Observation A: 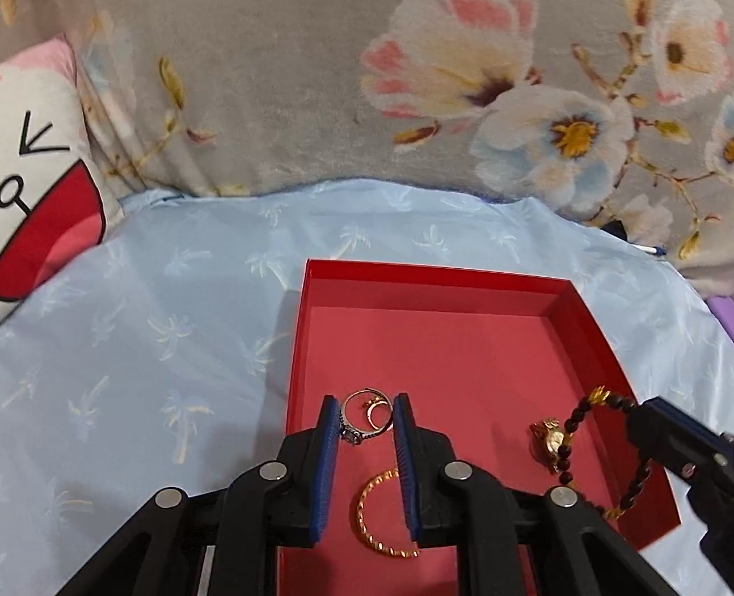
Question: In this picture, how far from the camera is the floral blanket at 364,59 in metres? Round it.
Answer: Approx. 0.30 meters

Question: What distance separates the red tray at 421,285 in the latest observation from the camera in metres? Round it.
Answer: Approx. 0.29 meters

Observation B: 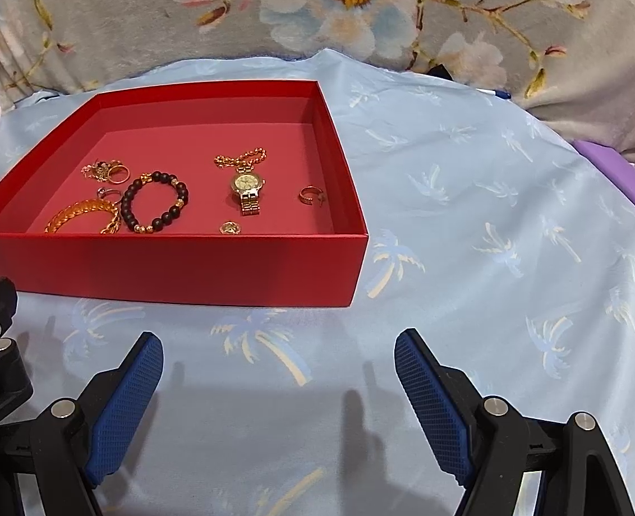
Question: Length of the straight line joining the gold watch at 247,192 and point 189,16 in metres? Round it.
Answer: Approx. 0.36 meters

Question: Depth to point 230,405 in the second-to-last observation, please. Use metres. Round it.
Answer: Approx. 0.22 meters

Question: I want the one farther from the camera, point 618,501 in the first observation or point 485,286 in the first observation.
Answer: Point 485,286 in the first observation

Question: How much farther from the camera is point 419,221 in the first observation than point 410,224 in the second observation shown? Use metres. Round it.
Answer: 0.14 meters

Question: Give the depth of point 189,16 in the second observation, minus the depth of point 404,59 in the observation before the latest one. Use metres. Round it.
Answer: 0.09 meters

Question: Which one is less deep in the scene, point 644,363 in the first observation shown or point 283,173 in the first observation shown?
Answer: Point 644,363 in the first observation shown

